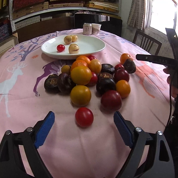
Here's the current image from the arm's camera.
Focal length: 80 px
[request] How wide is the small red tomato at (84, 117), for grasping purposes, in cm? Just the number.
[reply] 2.8
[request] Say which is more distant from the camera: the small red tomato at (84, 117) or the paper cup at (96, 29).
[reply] paper cup
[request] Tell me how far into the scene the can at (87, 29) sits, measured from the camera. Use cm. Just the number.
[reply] 47.0
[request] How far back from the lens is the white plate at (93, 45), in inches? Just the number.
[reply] 13.3
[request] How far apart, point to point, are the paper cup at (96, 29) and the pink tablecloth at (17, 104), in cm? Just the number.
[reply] 62.9
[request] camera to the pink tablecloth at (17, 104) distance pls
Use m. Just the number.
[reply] 0.144
